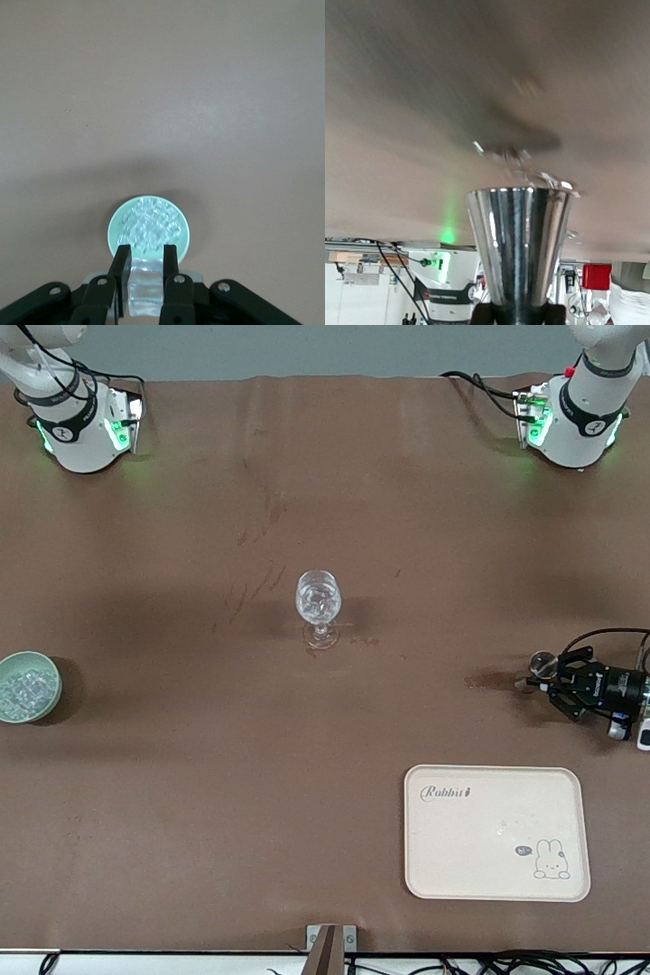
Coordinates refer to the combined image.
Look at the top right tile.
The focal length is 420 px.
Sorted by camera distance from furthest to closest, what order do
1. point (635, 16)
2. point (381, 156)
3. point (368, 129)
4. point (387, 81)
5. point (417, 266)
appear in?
point (417, 266) → point (381, 156) → point (368, 129) → point (387, 81) → point (635, 16)

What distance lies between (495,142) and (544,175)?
56 millimetres

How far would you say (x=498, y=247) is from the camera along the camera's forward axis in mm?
142

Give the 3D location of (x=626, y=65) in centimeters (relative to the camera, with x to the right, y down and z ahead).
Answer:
(3.1, -2.2, 9.3)

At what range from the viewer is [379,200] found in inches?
13.44

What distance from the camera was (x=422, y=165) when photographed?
0.207 meters

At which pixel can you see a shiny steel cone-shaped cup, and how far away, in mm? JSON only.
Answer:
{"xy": [521, 229], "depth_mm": 139}

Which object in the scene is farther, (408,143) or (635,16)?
(408,143)

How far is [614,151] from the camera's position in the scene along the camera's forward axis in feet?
0.519

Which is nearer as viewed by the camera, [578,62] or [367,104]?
[578,62]

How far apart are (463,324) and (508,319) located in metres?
1.029

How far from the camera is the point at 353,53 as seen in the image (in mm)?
101

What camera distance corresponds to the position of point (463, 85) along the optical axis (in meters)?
0.112

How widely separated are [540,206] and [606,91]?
48mm

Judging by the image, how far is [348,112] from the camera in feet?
0.469

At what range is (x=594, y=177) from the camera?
0.203m

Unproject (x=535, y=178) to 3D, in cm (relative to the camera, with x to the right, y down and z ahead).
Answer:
(2.5, 0.8, 21.8)

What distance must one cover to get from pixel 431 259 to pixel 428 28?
109.1 cm
